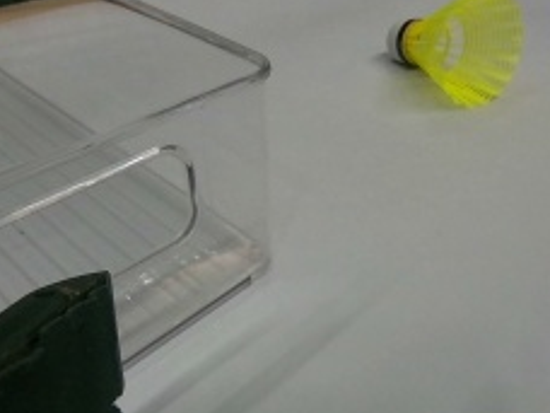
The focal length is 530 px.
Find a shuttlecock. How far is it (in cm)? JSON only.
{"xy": [464, 44], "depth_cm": 30.1}
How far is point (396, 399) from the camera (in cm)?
16.4
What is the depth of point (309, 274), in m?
0.199
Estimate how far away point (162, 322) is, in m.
0.177
